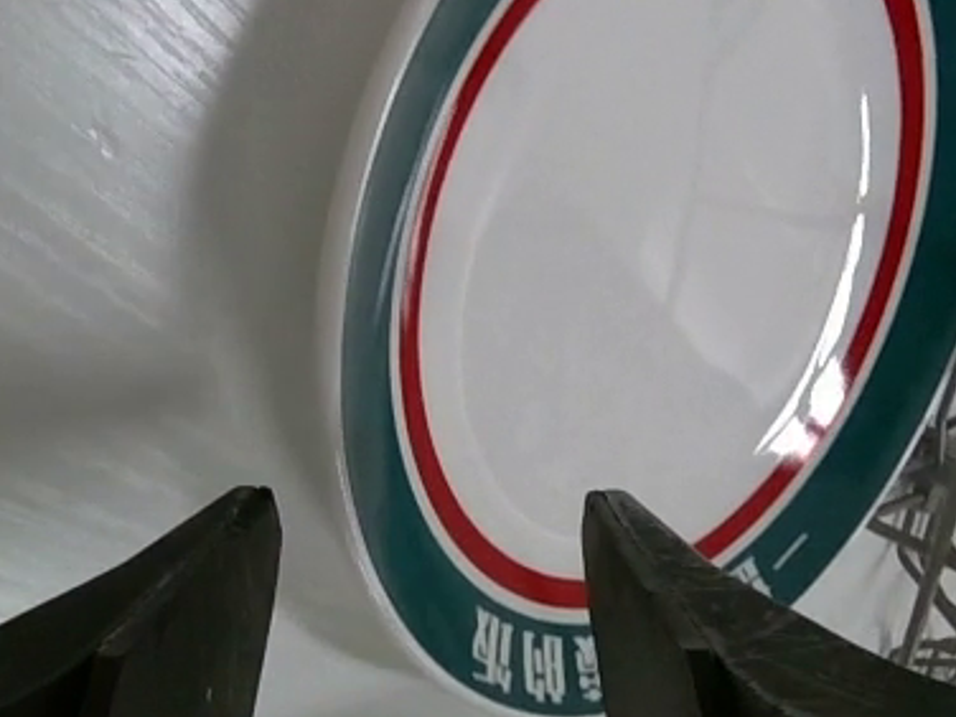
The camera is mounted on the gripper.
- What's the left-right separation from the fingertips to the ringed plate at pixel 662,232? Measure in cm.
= right by 4.9
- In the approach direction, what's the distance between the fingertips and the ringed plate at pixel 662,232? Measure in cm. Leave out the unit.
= 8.0
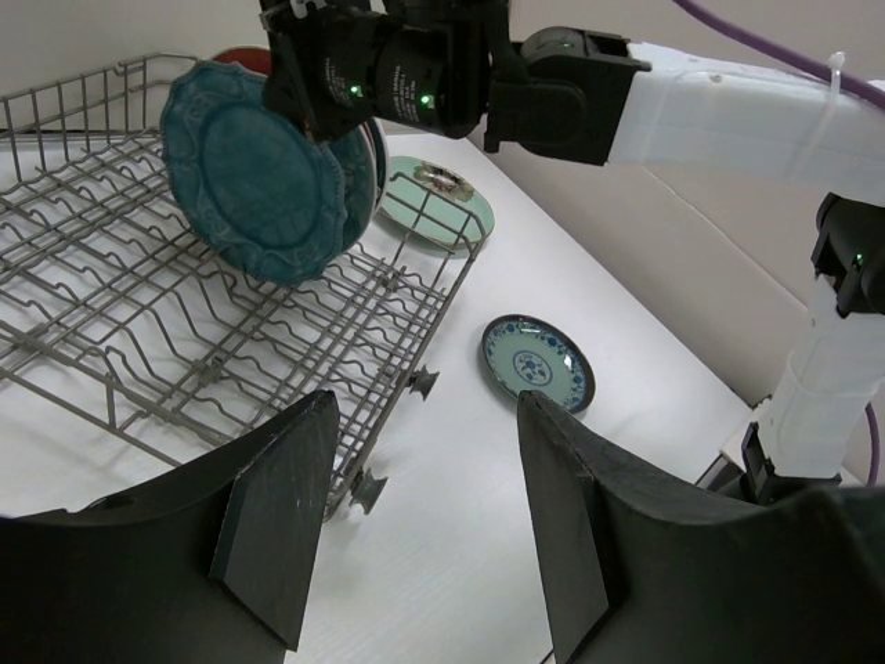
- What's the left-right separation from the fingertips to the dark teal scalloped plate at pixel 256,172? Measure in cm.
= left by 16.7
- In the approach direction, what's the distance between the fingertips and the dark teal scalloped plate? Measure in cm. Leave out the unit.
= 34.9
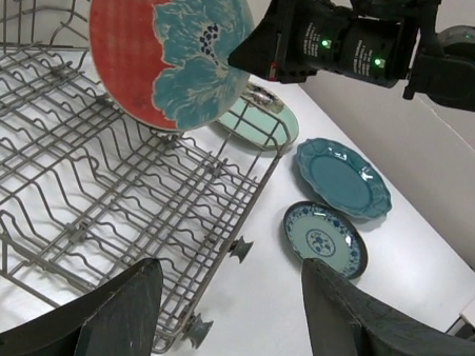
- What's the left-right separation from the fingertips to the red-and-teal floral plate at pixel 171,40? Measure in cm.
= left by 8.4
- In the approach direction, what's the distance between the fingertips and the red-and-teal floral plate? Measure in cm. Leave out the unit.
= 40.3
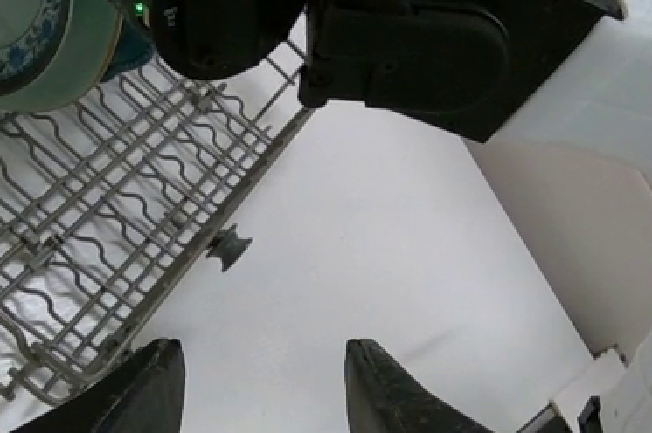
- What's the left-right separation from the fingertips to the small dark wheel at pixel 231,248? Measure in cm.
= left by 2.9
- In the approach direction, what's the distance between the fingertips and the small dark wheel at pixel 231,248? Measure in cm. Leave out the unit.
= 20.2
